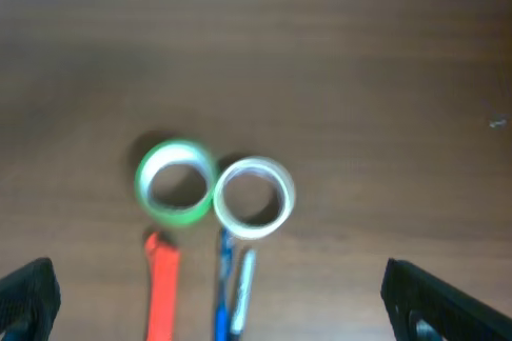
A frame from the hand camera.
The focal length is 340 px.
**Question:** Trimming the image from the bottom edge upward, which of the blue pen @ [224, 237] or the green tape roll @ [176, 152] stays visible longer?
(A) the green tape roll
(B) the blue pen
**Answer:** A

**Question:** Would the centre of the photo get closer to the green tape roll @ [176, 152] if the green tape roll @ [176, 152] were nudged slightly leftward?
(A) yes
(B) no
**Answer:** B

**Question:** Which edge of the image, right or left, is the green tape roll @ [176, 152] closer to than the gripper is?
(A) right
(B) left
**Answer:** B

